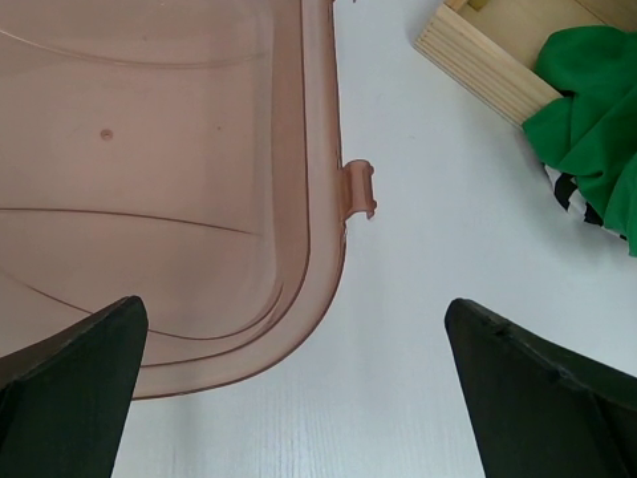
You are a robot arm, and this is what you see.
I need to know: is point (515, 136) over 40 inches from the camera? No
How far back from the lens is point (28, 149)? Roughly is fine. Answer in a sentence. Point (28, 149) sits 0.39 meters from the camera.
